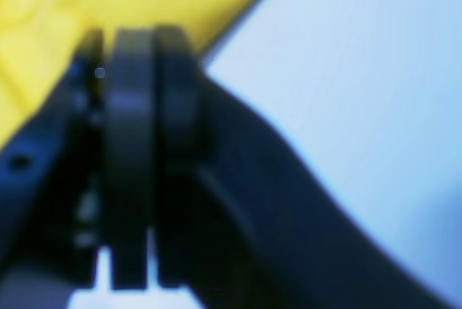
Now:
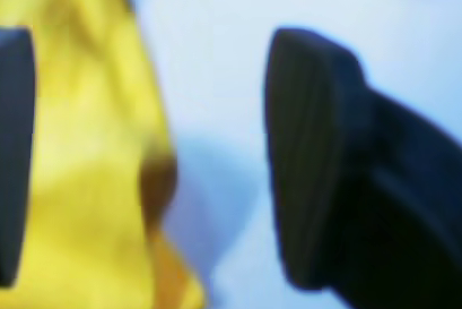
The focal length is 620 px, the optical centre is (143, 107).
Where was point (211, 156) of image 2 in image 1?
out of view
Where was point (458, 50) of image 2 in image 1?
out of view
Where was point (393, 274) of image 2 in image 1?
on the gripper
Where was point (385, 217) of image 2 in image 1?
on the gripper
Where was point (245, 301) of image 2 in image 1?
out of view
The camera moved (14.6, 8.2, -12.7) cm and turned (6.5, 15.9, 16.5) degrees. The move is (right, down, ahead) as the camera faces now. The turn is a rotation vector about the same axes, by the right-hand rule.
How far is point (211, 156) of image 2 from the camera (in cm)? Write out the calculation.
Same point in image 1: out of view, so can't triangulate
Estimated depth ~ 27.7 cm
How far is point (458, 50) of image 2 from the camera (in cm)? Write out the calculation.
Same point in image 1: out of view, so can't triangulate
Estimated depth ~ 26.9 cm
